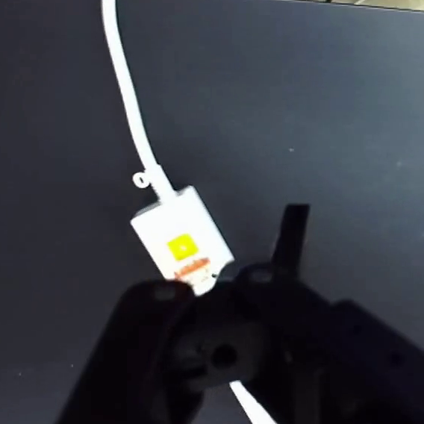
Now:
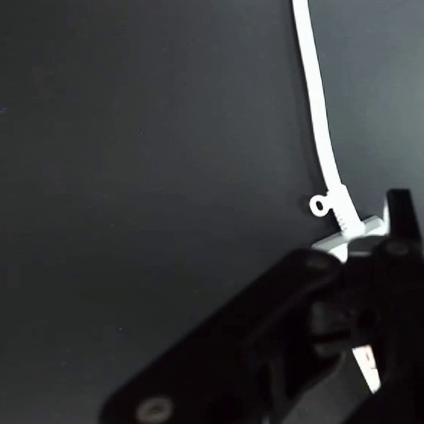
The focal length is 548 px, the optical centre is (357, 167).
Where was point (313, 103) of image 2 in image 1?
[126, 104]
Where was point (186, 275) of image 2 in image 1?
[44, 232]
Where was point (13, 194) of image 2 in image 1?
out of view
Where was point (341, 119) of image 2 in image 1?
[155, 113]
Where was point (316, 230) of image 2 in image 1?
[142, 196]
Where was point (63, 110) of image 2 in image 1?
out of view
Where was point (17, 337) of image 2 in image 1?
out of view
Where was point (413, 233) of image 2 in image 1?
on the gripper
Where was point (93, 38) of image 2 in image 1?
out of view
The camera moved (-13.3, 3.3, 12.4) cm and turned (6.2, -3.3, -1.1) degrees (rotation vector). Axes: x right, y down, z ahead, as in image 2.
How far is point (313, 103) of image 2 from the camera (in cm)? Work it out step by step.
In image 1: (126, 104)
Lens distortion: small
With the camera's turn undone = (126, 104) rotated by (-6.2, 3.3, 1.1) degrees = (164, 160)
Shift in x = 164 - 313 = -149 px
Pixels from centre = 164 - 357 = -193 px
Depth = (focal length · move right - pixels from centre · move ahead) / shift = (548 · (-13.3) - (-193) · 12.4) / (-149) = (-7288.4 - (-2393.2)) / (-149) = -4895.2 / (-149) = 32.9 cm
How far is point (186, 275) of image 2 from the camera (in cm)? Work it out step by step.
In image 1: (44, 232)
Lens distortion: small
With the camera's turn undone = (44, 232) rotated by (-6.2, 3.3, 1.1) degrees = (78, 284)
Shift in x = 78 - 186 = -108 px
Pixels from centre = 78 - 357 = -279 px
Depth = (focal length · move right - pixels from centre · move ahead) / shift = (548 · (-13.3) - (-279) · 12.4) / (-108) = (-7288.4 - (-3459.6)) / (-108) = -3828.8 / (-108) = 35.5 cm
